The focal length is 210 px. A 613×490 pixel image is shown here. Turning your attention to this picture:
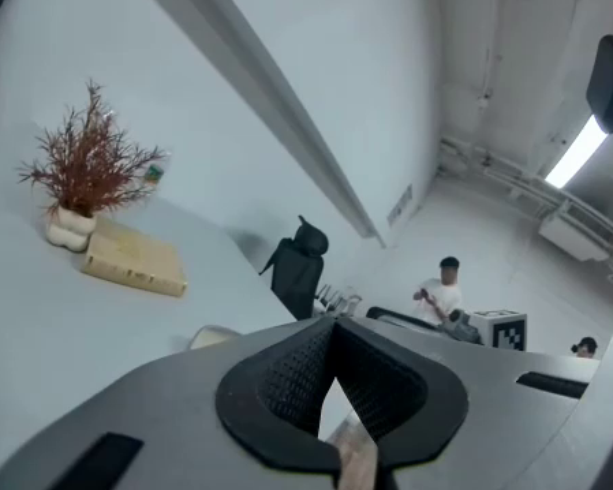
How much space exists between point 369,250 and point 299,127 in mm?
2112

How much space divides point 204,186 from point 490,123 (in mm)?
2888

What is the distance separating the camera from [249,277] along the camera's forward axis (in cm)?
83.4

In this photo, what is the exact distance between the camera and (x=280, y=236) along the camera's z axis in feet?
4.966

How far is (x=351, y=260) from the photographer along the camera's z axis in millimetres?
2678

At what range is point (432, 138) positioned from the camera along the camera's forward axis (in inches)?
78.17

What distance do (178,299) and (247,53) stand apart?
3.054ft

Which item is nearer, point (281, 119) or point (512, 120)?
point (281, 119)

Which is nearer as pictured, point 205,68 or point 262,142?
point 205,68

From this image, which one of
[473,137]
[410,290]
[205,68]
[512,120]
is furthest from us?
[410,290]

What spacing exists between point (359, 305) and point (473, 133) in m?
2.805

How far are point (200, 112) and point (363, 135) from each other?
0.986m

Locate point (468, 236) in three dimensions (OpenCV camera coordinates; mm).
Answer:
(2338, -57, 2477)

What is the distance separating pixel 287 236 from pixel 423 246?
2233 mm

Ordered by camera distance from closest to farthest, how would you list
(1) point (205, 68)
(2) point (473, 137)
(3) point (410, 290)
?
(1) point (205, 68) < (2) point (473, 137) < (3) point (410, 290)

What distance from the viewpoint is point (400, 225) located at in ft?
9.353

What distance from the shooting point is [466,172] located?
240.4cm

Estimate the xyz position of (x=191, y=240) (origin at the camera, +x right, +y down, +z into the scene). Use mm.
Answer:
(-428, -7, 737)

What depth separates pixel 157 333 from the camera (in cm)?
33.4

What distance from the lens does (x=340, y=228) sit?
6.667ft

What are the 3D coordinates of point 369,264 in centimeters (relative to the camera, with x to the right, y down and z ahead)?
(93.7, 30.1, 303.1)

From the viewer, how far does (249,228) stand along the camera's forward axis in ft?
4.165

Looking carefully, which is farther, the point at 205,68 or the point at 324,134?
the point at 324,134
